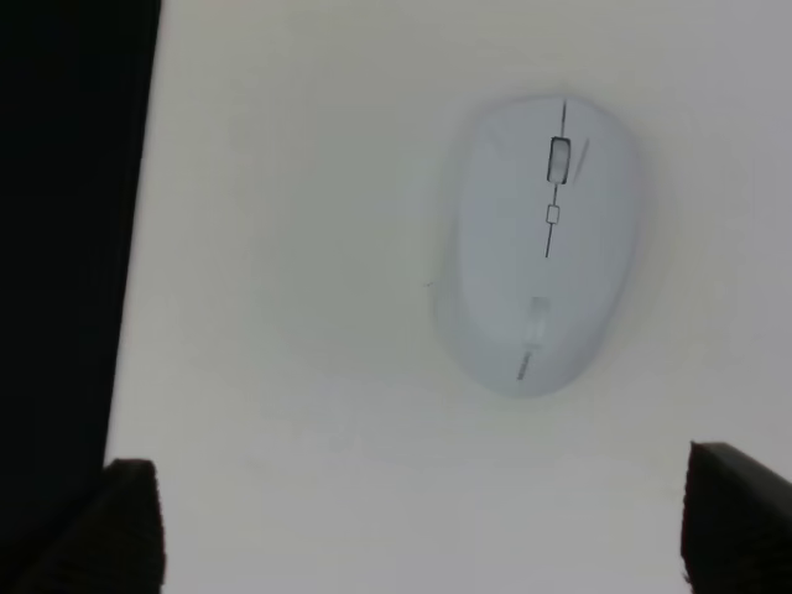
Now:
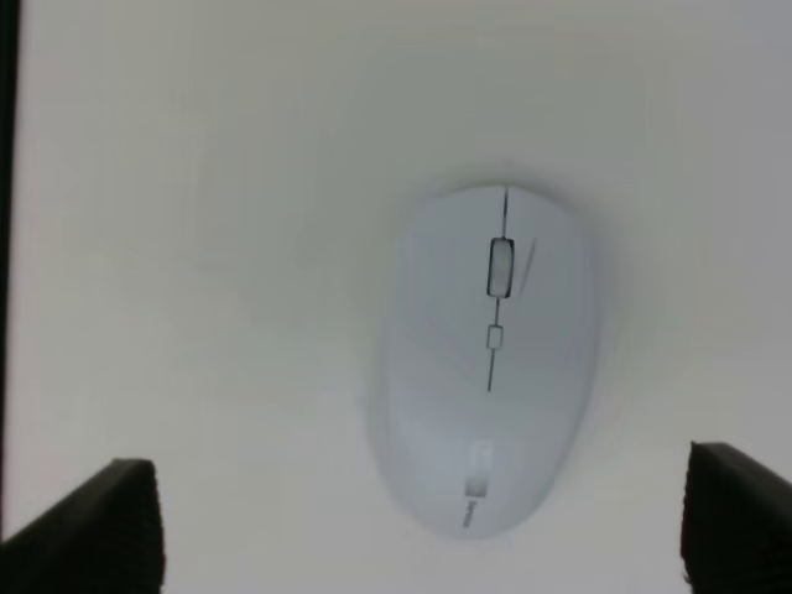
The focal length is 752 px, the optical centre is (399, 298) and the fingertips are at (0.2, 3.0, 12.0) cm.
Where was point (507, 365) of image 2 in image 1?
[563, 239]
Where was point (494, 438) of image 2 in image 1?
[549, 300]
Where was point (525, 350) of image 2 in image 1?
[575, 233]
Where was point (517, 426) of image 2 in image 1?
[568, 291]
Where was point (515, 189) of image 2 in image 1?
[573, 101]
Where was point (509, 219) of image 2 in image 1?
[566, 124]
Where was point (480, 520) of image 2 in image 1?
[533, 374]
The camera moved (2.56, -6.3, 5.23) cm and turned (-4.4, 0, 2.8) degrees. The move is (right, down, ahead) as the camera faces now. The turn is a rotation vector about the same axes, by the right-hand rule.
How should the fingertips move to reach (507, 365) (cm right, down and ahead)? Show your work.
Match in image 1: (563, 239)
Lens distortion: small
With the camera's turn undone = (563, 239) rotated by (4.4, 0, -2.8) degrees = (560, 172)
Disparity in y = 172 - 365 = -193 px
Pixels from centre = 172 - 298 = -126 px
Depth = (focal length × move down - pixels from centre × move ahead) / disparity = (752 × (-6.3) - (-126) × 5.23) / (-193) = (-4737.6 - (-658.98)) / (-193) = -4078.62 / (-193) = 21.1 cm
Right of the camera = (x - centre x) × depth / focal length = (507 - 399) × 21.1 / 752 = 3.0 cm
Down from the camera = (y - centre y) × depth / focal length = (365 - 298) × 21.1 / 752 = 1.9 cm
Offset = (right, down, depth) - fingertips = (3.0, 1.9, 21.1) - (0.2, 3.0, 12.0) = (2.8, -1.1, 9.1) cm
Would the fingertips close on that exact spot? no
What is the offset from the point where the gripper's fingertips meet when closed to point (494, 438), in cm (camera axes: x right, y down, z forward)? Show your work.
Match in image 1: (549, 300)
Lens distortion: small
With the camera's turn undone = (549, 300) rotated by (4.4, 0, -2.8) degrees = (548, 235)
Disparity in y = 235 - 438 = -203 px
Pixels from centre = 235 - 298 = -63 px
Depth = (focal length × move down - pixels from centre × move ahead) / disparity = (752 × (-6.3) - (-63) × 5.23) / (-203) = (-4737.6 - (-329.49)) / (-203) = -4408.11 / (-203) = 21.7 cm
Right of the camera = (x - centre x) × depth / focal length = (494 - 399) × 21.7 / 752 = 2.7 cm
Down from the camera = (y - centre y) × depth / focal length = (438 - 298) × 21.7 / 752 = 4.0 cm
Offset = (right, down, depth) - fingertips = (2.7, 4.0, 21.7) - (0.2, 3.0, 12.0) = (2.5, 1.0, 9.7) cm
Would the fingertips close on that exact spot? no
